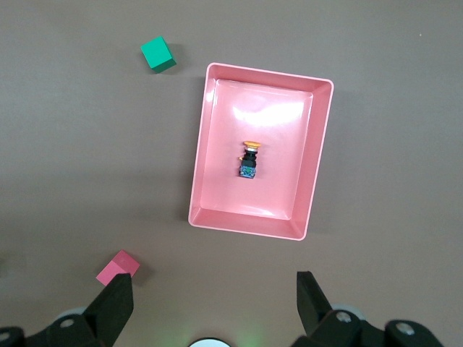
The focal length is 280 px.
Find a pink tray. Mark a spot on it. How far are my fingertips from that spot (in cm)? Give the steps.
Where the fingertips would meet: at (214, 276), depth: about 16.4 cm
Pink tray: at (277, 110), depth: about 62.7 cm
Forward = object depth - fingertip depth = 62.7 - 16.4 = 46.3 cm
Right of the fingertips: about 11.0 cm
Down from the fingertips: about -20.4 cm
Total distance = sqrt(forward^2 + right^2 + down^2) = sqrt(46.3^2 + 11.0^2 + (-20.4)^2) = 51.8 cm
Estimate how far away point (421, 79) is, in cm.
61.2
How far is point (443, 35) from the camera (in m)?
0.597
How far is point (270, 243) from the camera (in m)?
0.677
